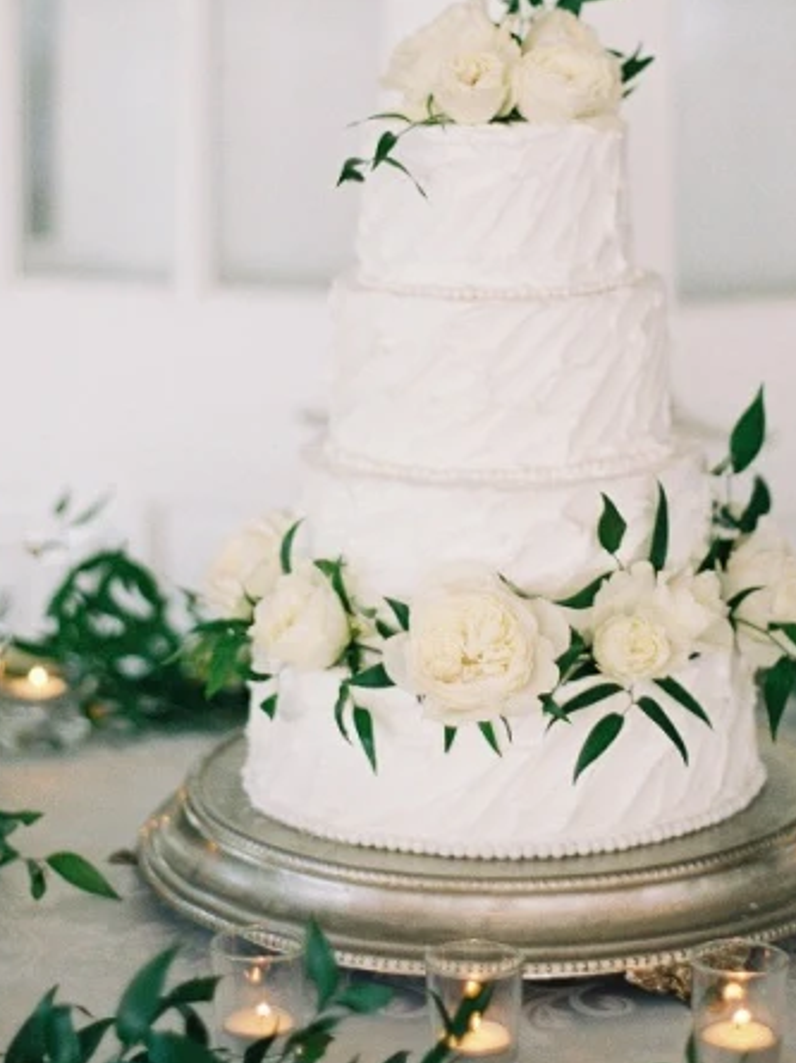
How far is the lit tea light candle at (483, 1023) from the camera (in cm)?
133.2
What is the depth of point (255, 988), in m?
1.337
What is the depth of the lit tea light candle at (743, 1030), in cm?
131.2
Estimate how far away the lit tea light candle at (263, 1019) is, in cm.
133.8
